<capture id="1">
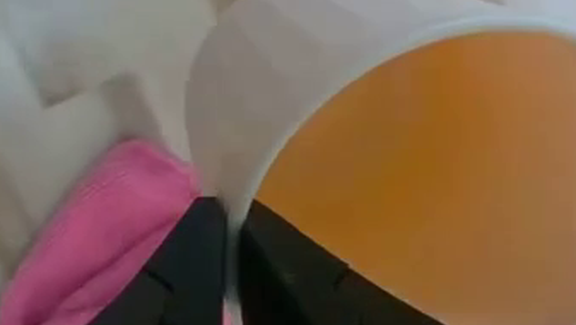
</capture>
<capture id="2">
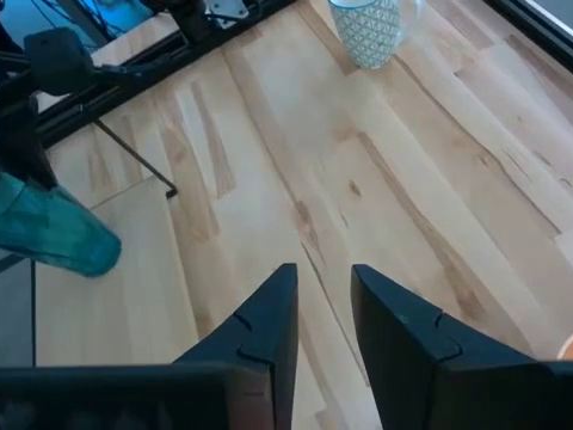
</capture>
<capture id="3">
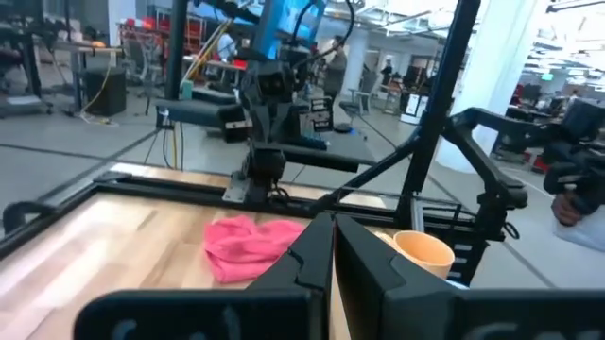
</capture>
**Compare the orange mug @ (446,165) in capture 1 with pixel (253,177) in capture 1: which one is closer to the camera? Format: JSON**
{"result": "pixel (253,177) in capture 1"}

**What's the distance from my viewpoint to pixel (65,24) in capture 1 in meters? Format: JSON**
{"result_m": 0.233}

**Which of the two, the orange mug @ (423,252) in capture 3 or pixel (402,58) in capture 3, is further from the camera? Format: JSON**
{"result": "pixel (402,58) in capture 3"}

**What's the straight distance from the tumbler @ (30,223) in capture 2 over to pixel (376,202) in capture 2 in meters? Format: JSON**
{"result_m": 0.351}

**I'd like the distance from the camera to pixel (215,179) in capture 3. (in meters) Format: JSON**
{"result_m": 0.822}

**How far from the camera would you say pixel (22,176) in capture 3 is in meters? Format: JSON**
{"result_m": 2.495}

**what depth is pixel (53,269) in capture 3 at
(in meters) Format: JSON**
{"result_m": 0.450}

